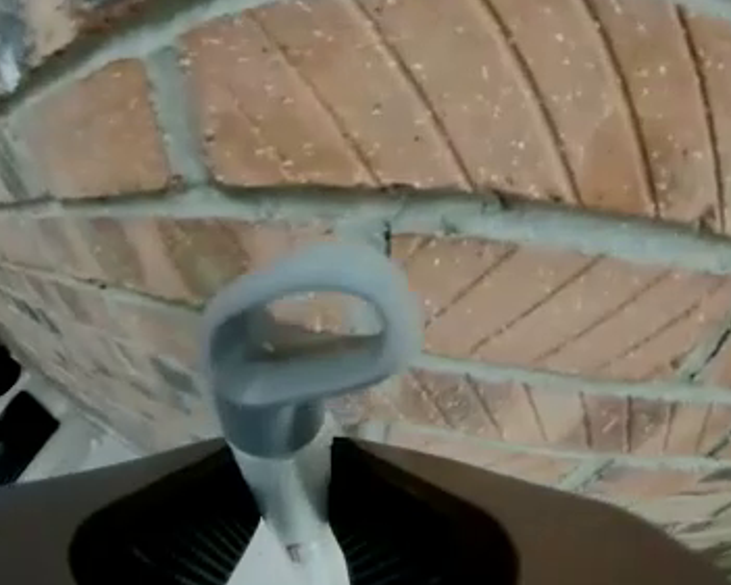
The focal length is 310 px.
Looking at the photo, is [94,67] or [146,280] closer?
[94,67]

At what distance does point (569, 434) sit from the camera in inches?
5.12

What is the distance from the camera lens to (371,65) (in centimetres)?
6.1

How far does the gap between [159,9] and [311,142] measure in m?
0.058

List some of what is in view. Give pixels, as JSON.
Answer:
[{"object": "white shaft", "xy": [278, 561]}, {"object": "grey loop handle", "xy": [305, 344]}]

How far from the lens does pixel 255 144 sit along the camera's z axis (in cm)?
7.8

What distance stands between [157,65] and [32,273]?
0.914 feet

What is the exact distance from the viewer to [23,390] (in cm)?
100.4

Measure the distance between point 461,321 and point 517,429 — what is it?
0.075 m

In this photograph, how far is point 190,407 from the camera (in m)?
0.254

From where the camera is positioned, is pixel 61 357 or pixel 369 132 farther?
pixel 61 357

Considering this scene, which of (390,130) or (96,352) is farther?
(96,352)

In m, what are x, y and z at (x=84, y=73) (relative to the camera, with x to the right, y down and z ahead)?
(-0.093, -0.077, 0.068)

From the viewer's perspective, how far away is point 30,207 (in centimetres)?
12.6

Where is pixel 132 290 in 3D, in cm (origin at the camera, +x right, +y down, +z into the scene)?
(-13.2, -0.1, 14.8)

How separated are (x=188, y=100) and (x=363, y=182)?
56 mm

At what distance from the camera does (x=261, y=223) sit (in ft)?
0.317

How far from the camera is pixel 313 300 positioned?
0.126 metres
